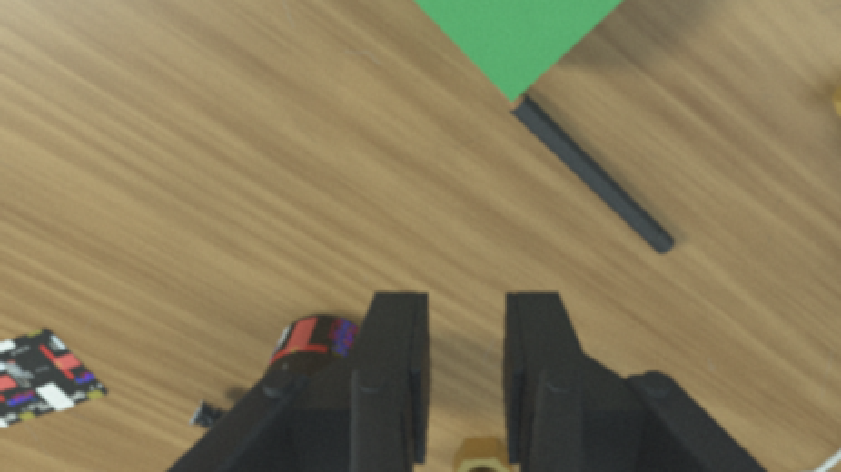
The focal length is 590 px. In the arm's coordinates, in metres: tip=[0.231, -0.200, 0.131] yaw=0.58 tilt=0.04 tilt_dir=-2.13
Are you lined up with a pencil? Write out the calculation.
Pencil: pixel (589, 171)
Where the gripper would land: (479, 109)
Offset right in the image ≈ 0.048 m
Offset up in the image ≈ -0.023 m
Image right, in the arm's axes = (cos(yaw), sin(yaw)) = (cos(0.58), sin(0.58)) = (0.836, 0.548)
Image up, in the arm's axes = (-sin(yaw), cos(yaw)) = (-0.548, 0.836)
Move = offset right · image right + offset up · image up = 0.048 · (0.836, 0.548) + (-0.023) · (-0.548, 0.836) = (0.053, 0.007) m
New position = tip + move = (0.231, -0.200) + (0.053, 0.007) = (0.284, -0.193) m
Distance to move = √(0.053² + 0.007²) = 0.053 m
Lined up (within 0.02 m)? 0.053 ≥ 0.02, so no
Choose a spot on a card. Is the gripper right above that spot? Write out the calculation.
Card: pixel (42, 378)
Where the gripper would land: (479, 109)
Offset right in the image ≈ -0.256 m
Offset up in the image ≈ -0.164 m
Image right, in the arm's axes = (cos(yaw), sin(yaw)) = (cos(0.58), sin(0.58)) = (0.836, 0.548)
Image up, in the arm's axes = (-sin(yaw), cos(yaw)) = (-0.548, 0.836)
Move = offset right · image right + offset up · image up = -0.256 · (0.836, 0.548) + (-0.164) · (-0.548, 0.836) = (-0.124, -0.277) m
New position = tip + move = (0.231, -0.200) + (-0.124, -0.277) = (0.107, -0.477) m
Distance to move = √((-0.124)² + (-0.277)²) = 0.303 m
Lined up (within 0.02 m)? 0.303 ≥ 0.02, so no
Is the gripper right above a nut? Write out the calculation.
Nut: pixel (482, 456)
Where the gripper would land: (479, 109)
Offset right in the image ≈ 0.004 m
Offset up in the image ≈ -0.204 m
Image right, in the arm's axes = (cos(yaw), sin(yaw)) = (cos(0.58), sin(0.58)) = (0.836, 0.548)
Image up, in the arm's axes = (-sin(yaw), cos(yaw)) = (-0.548, 0.836)
Move = offset right · image right + offset up · image up = 0.004 · (0.836, 0.548) + (-0.204) · (-0.548, 0.836) = (0.115, -0.168) m
New position = tip + move = (0.231, -0.200) + (0.115, -0.168) = (0.346, -0.368) m
Distance to move = √(0.115² + (-0.168)²) = 0.204 m
Lined up (within 0.02 m)? 0.204 ≥ 0.02, so no
